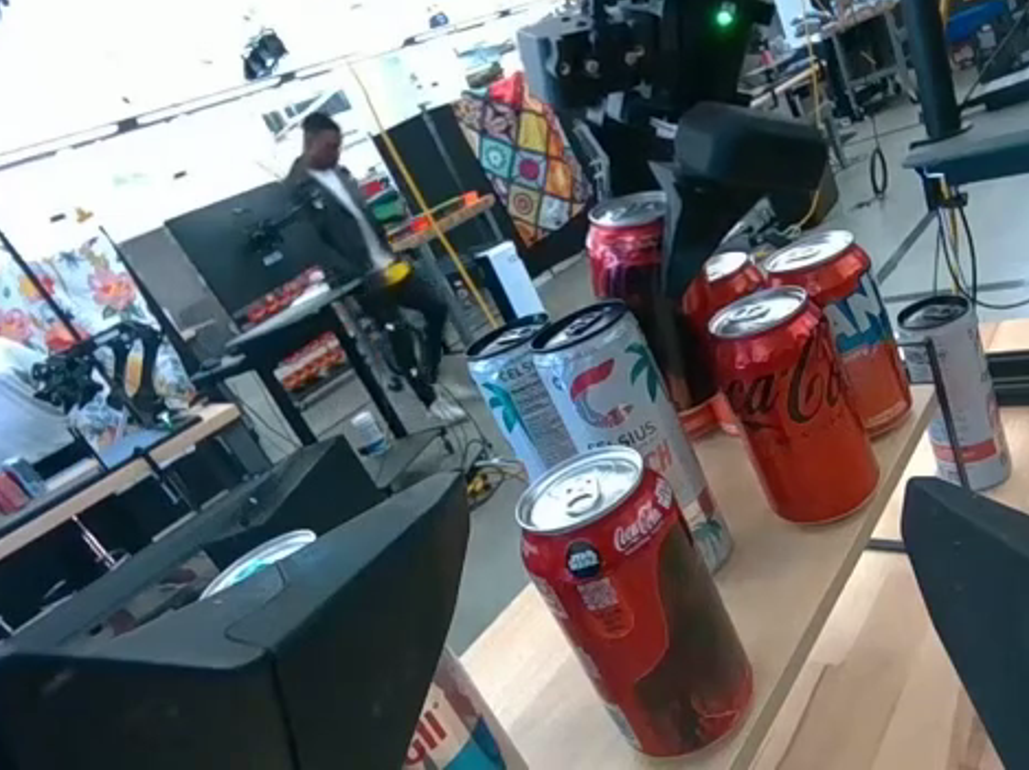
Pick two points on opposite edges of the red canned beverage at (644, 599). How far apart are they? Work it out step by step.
Physical size ≈ 6.0 cm
Edge pixels: (567, 634), (707, 571)
Apparent size = √((707 − 567)² + (634 − 571)²) = 154 px
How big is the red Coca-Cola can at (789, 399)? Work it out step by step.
Physical size ≈ 12.8 cm
Edge pixels: (753, 294), (831, 518)
Apparent size = √((831 − 753)² + (518 − 294)²) = 237 px
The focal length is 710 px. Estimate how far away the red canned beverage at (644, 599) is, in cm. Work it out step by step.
Distance from the camera = focal length × physical size / apparent size = 710 × 6.0 / 154 = 27.7 cm
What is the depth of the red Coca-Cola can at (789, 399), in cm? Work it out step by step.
Distance from the camera = focal length × physical size / apparent size = 710 × 12.8 / 237 = 38.3 cm
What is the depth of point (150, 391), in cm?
264.7
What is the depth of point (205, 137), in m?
4.731
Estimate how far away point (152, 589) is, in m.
2.522
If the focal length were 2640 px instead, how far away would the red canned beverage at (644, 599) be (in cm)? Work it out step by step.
Distance from the camera = focal length × physical size / apparent size = 2640 × 6.0 / 154 = 102.9 cm
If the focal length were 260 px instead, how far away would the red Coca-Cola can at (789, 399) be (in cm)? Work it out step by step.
Distance from the camera = focal length × physical size / apparent size = 260 × 12.8 / 237 = 14.0 cm
